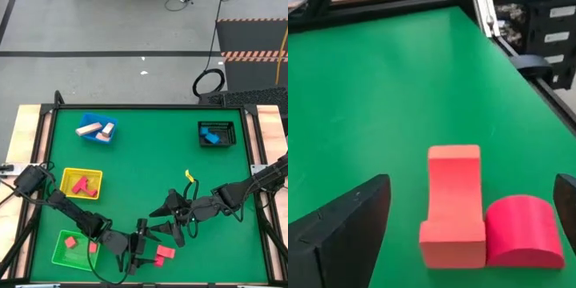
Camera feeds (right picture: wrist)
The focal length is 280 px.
How far must the end effector move forward until its tips are level with the crimson half-round block at (523, 234)?

0.6 inches

How far must the end effector move forward until its tips are level with the salmon-red notched block at (453, 205)?
A) 2.9 inches B) 1.8 inches C) 1.1 inches D) 0.7 inches

C) 1.1 inches

In camera terms, does the TCP go up or down to point at the crimson half-round block at (523, 234)?
A) up B) down

B) down

In the image from the wrist camera, what shift lines the gripper up on the salmon-red notched block at (453, 205)?
A) left by 0.2 inches and up by 0.9 inches B) left by 0.2 inches and down by 0.9 inches

B) left by 0.2 inches and down by 0.9 inches

